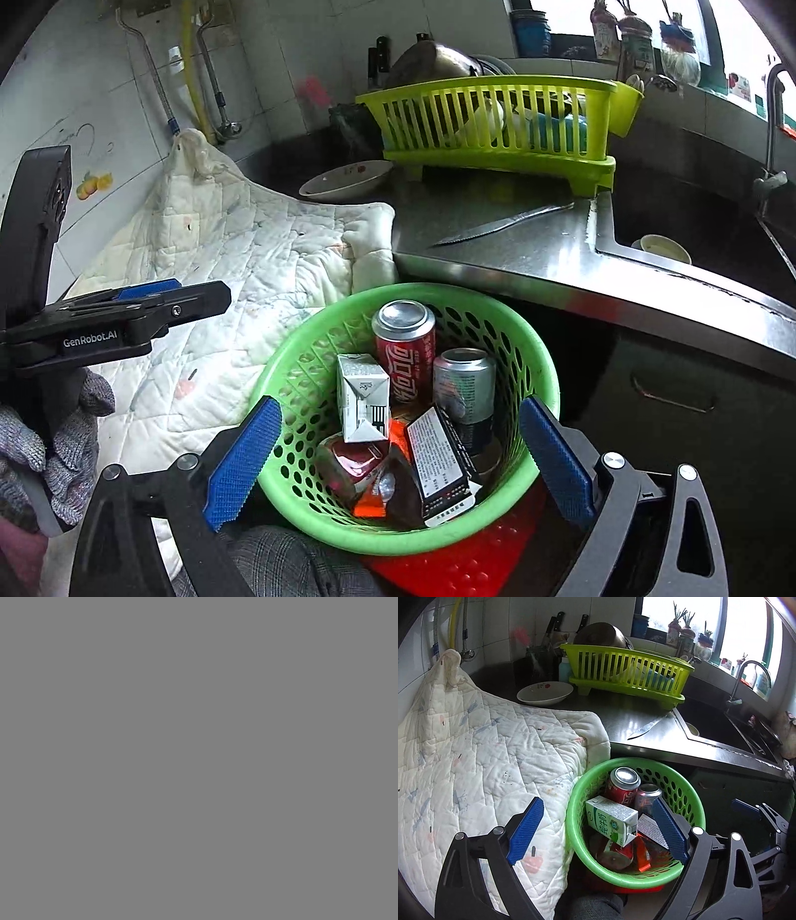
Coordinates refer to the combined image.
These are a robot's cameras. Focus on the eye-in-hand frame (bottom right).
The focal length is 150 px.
Q: Quick one: depth of the carton located at column 612, row 820? (in meters) No need to be exact.
A: 0.25 metres
Q: Compute the depth of the point at column 549, row 864 in camera coordinates. (in meters) No need to be exact.
A: 0.16 metres
Q: Please compare the quilt located at column 473, row 759 and the point at column 698, row 689 and say which is nearer to the camera.
A: the quilt located at column 473, row 759
Q: Estimate the camera's range to the point at column 558, row 812. (in meters) No need to be exact.
A: 0.21 metres
Q: What margin of depth does the point at column 639, row 639 have over the point at column 527, row 778? (in meters) No need to be exact.
A: 0.32 metres
Q: Length of the straight line joining the quilt located at column 473, row 759 and the point at column 698, row 689? (in meters) No need to be exact.
A: 0.96 metres
